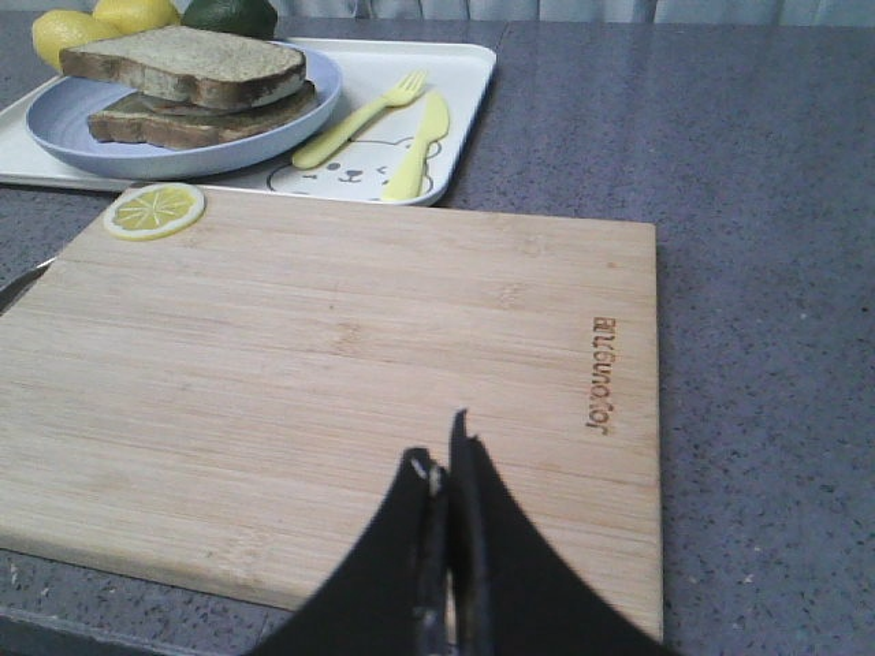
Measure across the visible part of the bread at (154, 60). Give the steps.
Actual size ≈ 15.4 cm
Opposite edges: (74, 47), (301, 84)
Size in pixels = √((301 − 74)² + (84 − 47)²) = 230 px
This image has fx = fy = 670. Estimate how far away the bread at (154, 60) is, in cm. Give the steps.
Distance from the camera = focal length × actual size / size in pixels = 670 × 15.4 / 230 = 44.9 cm
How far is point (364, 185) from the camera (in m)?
0.452
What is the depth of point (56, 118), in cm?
49.9
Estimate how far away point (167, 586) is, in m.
0.250
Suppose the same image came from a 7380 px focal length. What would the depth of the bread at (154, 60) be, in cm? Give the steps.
Distance from the camera = focal length × actual size / size in pixels = 7380 × 15.4 / 230 = 494.1 cm
